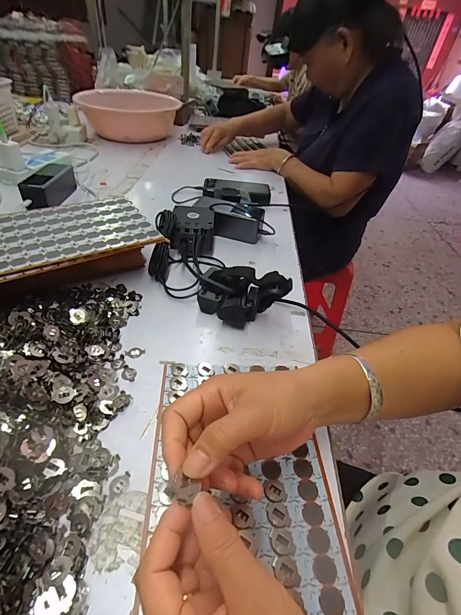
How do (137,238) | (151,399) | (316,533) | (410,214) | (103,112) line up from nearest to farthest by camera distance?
(316,533) → (151,399) → (137,238) → (103,112) → (410,214)

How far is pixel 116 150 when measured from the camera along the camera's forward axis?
93.1 centimetres

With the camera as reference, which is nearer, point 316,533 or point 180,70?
point 316,533

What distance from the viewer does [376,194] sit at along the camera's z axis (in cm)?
80.6

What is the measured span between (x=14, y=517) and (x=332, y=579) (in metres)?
0.24

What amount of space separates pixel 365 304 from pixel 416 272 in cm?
55.8

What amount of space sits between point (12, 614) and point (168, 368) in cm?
21.6

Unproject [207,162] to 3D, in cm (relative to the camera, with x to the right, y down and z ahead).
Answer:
(-7.0, -43.4, 94.0)

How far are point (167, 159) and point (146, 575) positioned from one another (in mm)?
1004

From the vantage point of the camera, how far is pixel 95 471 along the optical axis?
0.897ft

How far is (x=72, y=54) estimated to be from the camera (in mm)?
1358

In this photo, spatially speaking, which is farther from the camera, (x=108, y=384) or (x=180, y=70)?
(x=180, y=70)

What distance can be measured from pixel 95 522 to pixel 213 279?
282 mm

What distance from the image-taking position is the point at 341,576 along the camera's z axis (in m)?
0.23

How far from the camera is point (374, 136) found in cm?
70.4

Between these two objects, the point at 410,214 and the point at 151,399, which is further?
the point at 410,214

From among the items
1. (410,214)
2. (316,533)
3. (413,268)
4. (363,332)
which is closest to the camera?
(316,533)

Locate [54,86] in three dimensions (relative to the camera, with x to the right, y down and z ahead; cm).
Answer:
(-79.5, -100.0, 142.0)

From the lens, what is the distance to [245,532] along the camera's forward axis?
0.816ft

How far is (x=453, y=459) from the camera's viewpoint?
1.08 m

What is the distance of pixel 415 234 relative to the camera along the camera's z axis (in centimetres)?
220.8

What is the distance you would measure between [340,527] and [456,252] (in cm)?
241.1

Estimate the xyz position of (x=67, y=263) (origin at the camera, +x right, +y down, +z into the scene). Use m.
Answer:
(-0.195, -0.052, 0.376)
